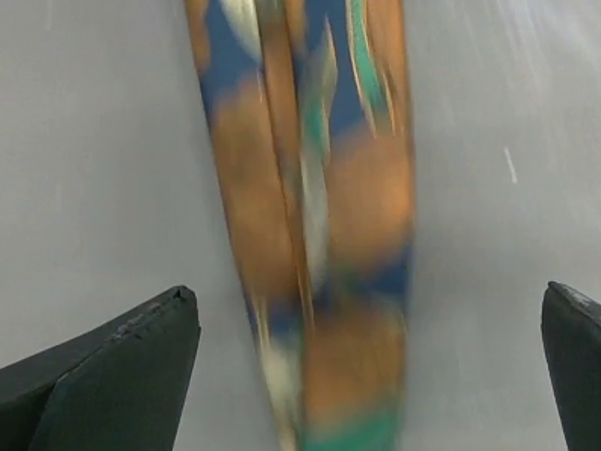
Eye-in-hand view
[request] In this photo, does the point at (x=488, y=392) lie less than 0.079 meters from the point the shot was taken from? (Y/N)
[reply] N
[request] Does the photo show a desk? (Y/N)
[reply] Y
